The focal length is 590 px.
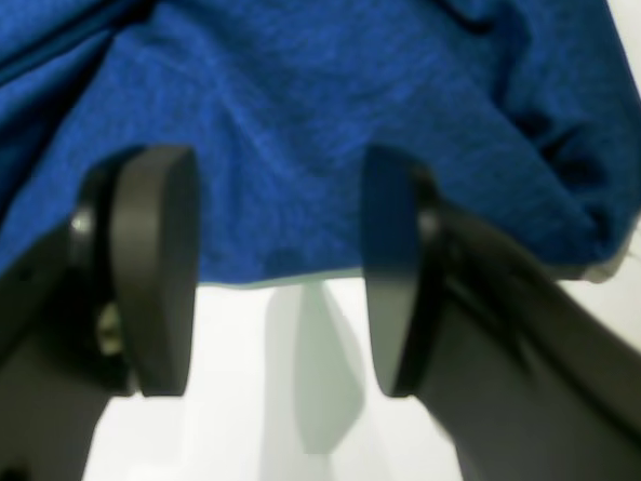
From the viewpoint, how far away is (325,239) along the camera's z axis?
157mm

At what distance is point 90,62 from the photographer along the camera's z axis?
19.8cm

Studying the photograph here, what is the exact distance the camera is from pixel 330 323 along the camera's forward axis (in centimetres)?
15.4

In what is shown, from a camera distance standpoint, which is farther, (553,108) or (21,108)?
(21,108)

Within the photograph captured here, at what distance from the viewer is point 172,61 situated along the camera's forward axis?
0.604 ft

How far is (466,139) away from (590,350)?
91 millimetres

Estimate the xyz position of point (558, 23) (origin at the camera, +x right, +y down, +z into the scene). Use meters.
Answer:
(0.059, -0.054, 0.146)

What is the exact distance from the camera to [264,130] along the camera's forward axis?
161 mm

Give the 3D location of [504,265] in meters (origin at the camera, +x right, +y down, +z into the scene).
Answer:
(0.025, 0.003, 0.080)

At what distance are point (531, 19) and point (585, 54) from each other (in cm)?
1.6

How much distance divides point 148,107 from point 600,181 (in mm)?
133

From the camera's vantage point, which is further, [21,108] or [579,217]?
[21,108]

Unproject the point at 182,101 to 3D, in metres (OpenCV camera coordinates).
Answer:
(-0.043, -0.044, 0.183)

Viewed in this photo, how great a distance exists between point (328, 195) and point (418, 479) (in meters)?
0.072

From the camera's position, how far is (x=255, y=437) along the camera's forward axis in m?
0.152

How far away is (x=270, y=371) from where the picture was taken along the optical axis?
15.4 cm

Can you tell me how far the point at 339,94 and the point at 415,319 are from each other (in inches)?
3.55

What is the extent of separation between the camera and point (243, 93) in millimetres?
166

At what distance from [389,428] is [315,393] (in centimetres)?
2.0

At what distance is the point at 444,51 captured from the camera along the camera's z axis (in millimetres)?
152
